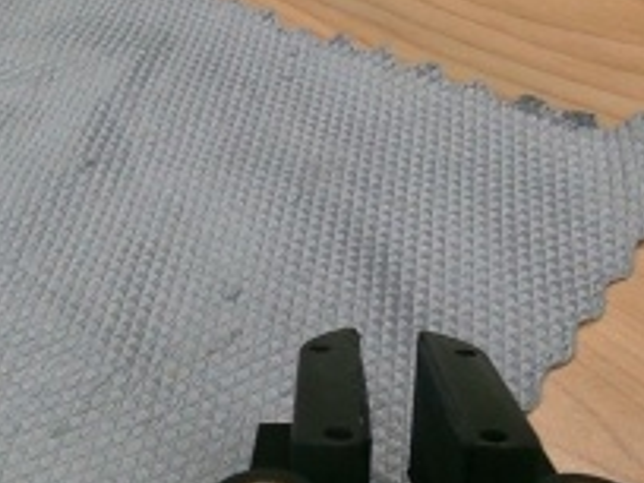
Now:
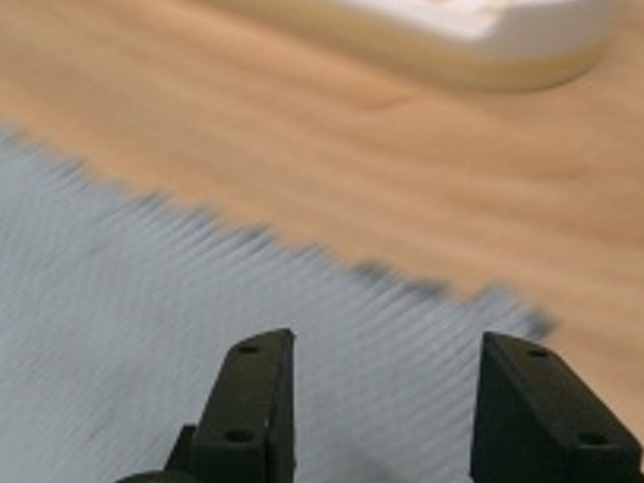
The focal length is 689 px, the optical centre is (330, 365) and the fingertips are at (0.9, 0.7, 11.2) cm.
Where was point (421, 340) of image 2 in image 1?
[575, 159]
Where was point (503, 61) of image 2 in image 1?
out of view
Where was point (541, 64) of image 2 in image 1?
out of view
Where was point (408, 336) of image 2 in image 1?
[565, 155]
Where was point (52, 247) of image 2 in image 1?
[256, 70]
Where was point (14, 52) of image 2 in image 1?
out of view
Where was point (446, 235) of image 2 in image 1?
[595, 83]
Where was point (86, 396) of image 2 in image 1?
[285, 178]
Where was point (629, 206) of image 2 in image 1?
out of view
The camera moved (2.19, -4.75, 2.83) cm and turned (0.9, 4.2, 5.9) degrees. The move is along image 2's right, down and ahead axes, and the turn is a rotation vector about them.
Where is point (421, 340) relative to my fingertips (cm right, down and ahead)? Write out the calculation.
Match in image 1: (575, 159)
Lens distortion: small
Corrected for the turn = (575, 159) rotated by (-0.9, -4.2, -5.9) degrees = (497, 154)
Shift in y = 154 - 340 = -186 px
Pixels from centre = 154 - 365 = -211 px
Depth = (focal length × move down - pixels from centre × move ahead) / shift = (689 × (-4.75) - (-211) × 2.83) / (-186) = (-3272.75 - (-597.13)) / (-186) = -2675.62 / (-186) = 14.4 cm
Right of the camera = (x - centre x) × depth / focal length = (421 - 330) × 14.4 / 689 = 1.9 cm
Down from the camera = (y - centre y) × depth / focal length = (340 - 365) × 14.4 / 689 = -0.5 cm
From the fingertips = (right, down, depth) - fingertips = (1.9, -0.5, 14.4) - (0.9, 0.7, 11.2) = (1.0, -1.2, 3.2) cm
Is that point where the fingertips would close? no
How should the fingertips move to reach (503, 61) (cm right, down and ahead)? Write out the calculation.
Match in image 1: out of view, so can't triangulate
Estimated depth ≈ 17.9 cm
Right of the camera = (x - centre x) × depth / focal length = (503 - 330) × 17.9 / 689 = 4.5 cm
Down from the camera = (y - centre y) × depth / focal length = (61 - 365) × 17.9 / 689 = -7.9 cm
From the fingertips = (right, down, depth) - fingertips = (4.5, -7.9, 17.9) - (0.9, 0.7, 11.2) = (3.6, -8.6, 6.7) cm
Is that point where the fingertips would close? no
